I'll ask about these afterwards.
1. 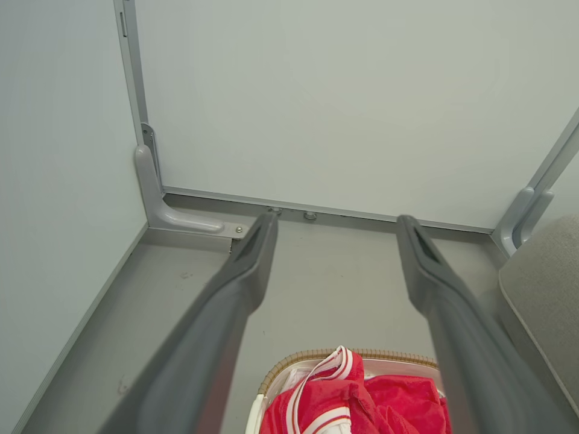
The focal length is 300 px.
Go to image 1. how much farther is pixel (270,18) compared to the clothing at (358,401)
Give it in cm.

around 16.5 cm

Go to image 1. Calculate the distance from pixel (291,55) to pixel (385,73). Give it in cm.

around 19.3 cm

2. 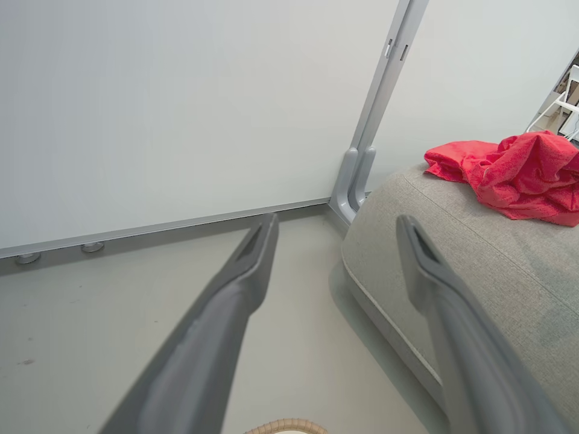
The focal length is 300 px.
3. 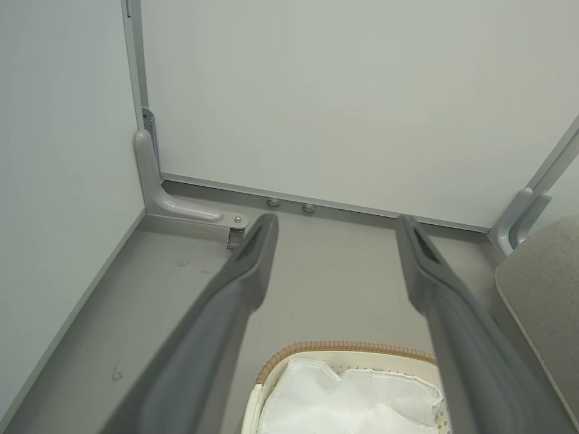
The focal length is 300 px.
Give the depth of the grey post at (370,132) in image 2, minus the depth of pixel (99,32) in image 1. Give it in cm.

34.1 cm

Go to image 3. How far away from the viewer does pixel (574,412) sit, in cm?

around 38.7 cm

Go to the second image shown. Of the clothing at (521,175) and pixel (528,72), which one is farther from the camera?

pixel (528,72)

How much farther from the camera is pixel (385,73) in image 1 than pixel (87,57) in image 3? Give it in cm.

18.2 cm

